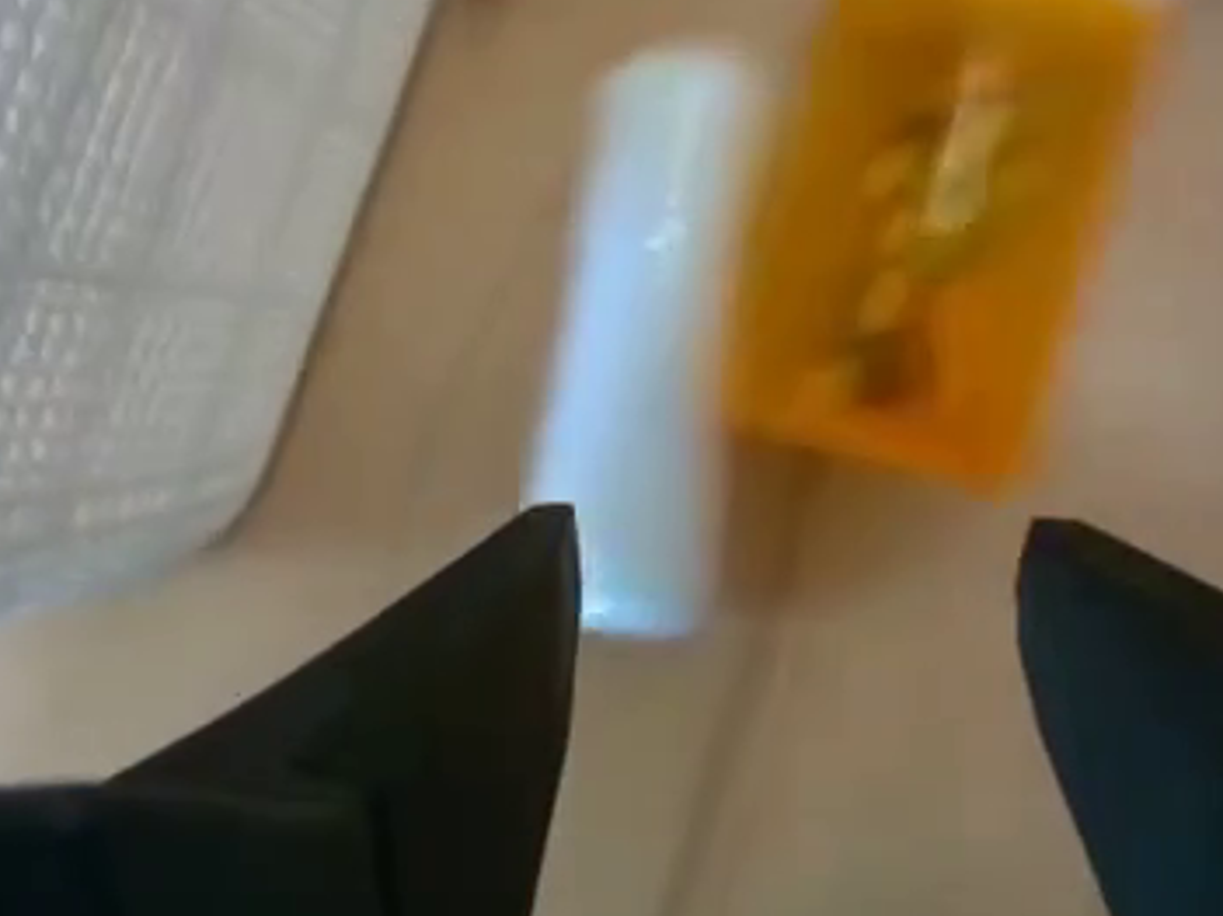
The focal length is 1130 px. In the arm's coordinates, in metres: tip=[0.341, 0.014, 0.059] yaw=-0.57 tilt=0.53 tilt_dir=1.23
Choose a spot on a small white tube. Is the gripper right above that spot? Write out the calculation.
Small white tube: pixel (632, 350)
Where the gripper would land: (820, 554)
Error right in the image ≈ -0.024 m
Error up in the image ≈ 0.028 m
Image right, in the arm's axes = (cos(yaw), sin(yaw)) = (cos(-0.57), sin(-0.57)) = (0.842, -0.540)
Image up, in the arm's axes = (-sin(yaw), cos(yaw)) = (0.540, 0.842)
Move = error right × image right + error up × image up = -0.024 × (0.842, -0.540) + 0.028 × (0.540, 0.842) = (-0.005, 0.037) m
New position = tip + move = (0.341, 0.014) + (-0.005, 0.037) = (0.336, 0.051) m
Distance to move = √((-0.005)² + 0.037²) = 0.037 m
Lined up (within 0.02 m)? 0.037 ≥ 0.02, so no
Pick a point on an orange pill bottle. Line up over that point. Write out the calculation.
Orange pill bottle: pixel (945, 210)
Where the gripper would land: (820, 554)
Error right in the image ≈ 0.020 m
Error up in the image ≈ 0.048 m
Image right, in the arm's axes = (cos(yaw), sin(yaw)) = (cos(-0.57), sin(-0.57)) = (0.842, -0.540)
Image up, in the arm's axes = (-sin(yaw), cos(yaw)) = (0.540, 0.842)
Move = error right × image right + error up × image up = 0.020 × (0.842, -0.540) + 0.048 × (0.540, 0.842) = (0.043, 0.030) m
New position = tip + move = (0.341, 0.014) + (0.043, 0.030) = (0.384, 0.044) m
Distance to move = √(0.043² + 0.030²) = 0.052 m
Already lined up (within 0.02 m)? 0.052 ≥ 0.02, so no
